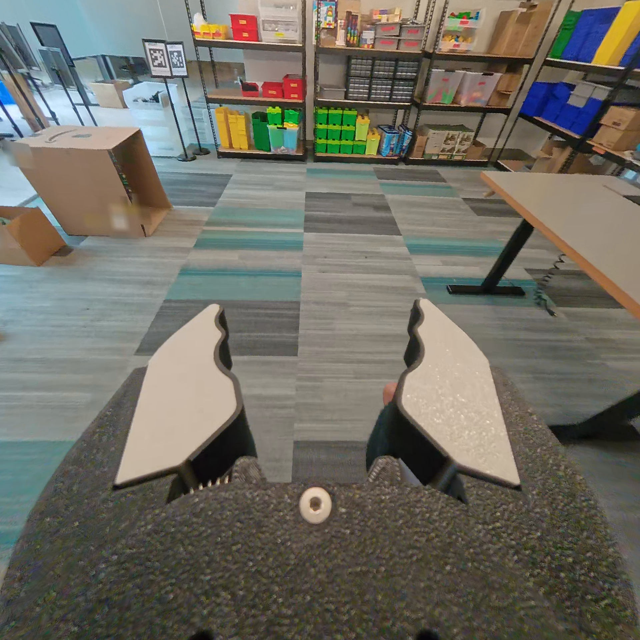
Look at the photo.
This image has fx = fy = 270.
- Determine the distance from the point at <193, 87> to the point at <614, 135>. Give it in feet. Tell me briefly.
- About 15.6 feet, straight-line.
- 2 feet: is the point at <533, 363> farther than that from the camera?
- Yes.
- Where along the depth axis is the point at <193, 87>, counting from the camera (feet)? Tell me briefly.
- Depth: 11.8 feet.
